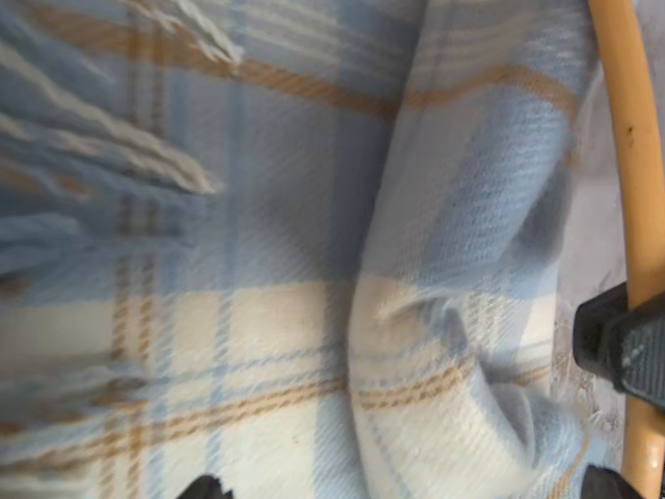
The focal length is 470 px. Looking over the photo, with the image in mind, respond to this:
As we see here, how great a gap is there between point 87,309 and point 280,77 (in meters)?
0.075

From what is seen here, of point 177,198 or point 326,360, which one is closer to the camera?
point 177,198

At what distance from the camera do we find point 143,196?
4.78 inches

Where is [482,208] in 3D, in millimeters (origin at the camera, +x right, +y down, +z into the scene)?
(43, -11, 128)

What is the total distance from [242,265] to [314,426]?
2.29 inches

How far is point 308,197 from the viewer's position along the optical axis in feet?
0.491

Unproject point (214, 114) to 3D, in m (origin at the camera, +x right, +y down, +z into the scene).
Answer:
(-0.030, -0.033, 0.129)

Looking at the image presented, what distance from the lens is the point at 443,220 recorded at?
13.1 cm

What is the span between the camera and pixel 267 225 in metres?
0.142

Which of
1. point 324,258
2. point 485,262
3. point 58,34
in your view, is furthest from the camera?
point 324,258

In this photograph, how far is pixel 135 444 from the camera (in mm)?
129

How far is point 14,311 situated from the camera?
11.0 centimetres

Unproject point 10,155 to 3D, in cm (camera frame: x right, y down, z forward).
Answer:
(-6.3, -1.8, 10.6)

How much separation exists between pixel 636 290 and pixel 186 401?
0.119m

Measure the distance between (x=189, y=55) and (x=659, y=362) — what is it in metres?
0.132

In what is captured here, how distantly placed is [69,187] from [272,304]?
5.9 cm

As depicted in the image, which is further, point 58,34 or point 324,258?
point 324,258

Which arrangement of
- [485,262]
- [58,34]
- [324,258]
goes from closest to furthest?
[58,34] < [485,262] < [324,258]

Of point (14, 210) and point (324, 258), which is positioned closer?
point (14, 210)

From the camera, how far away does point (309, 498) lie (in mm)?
163

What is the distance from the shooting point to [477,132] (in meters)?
0.128

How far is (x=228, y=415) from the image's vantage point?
0.143 m

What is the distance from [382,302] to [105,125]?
3.19 inches
